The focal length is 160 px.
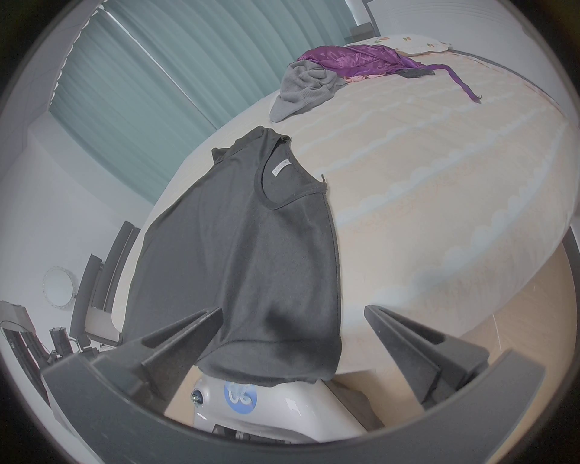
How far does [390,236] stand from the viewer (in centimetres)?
10.8

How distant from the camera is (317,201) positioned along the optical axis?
0.500ft

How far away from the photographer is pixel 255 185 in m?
0.236

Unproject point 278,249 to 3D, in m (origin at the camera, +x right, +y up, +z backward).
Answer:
(-0.011, -0.018, -0.151)

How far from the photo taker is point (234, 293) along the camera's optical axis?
149 mm

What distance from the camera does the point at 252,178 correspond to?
0.827ft

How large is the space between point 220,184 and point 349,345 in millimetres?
349

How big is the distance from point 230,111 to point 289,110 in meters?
1.378

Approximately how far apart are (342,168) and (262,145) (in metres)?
0.211

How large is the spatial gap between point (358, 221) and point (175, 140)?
208.5 centimetres

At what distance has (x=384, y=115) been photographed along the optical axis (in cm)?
18.2

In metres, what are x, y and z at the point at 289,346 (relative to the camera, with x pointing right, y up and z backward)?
(0.000, -0.085, -0.100)

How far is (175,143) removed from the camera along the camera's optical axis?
138.4 centimetres

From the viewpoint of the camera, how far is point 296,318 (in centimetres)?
10.9

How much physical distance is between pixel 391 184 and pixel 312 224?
0.280 feet

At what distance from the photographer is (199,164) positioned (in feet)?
1.961

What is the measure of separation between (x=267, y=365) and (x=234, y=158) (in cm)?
40.3

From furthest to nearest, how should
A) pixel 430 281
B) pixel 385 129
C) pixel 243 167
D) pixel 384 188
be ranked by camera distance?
1. pixel 243 167
2. pixel 385 129
3. pixel 384 188
4. pixel 430 281

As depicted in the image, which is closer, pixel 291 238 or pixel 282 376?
pixel 282 376

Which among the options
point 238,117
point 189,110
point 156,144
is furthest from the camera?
point 156,144

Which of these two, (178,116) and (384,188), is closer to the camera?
(384,188)

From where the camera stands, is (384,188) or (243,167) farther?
(243,167)

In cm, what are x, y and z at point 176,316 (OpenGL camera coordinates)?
(-16.7, -12.4, -18.1)
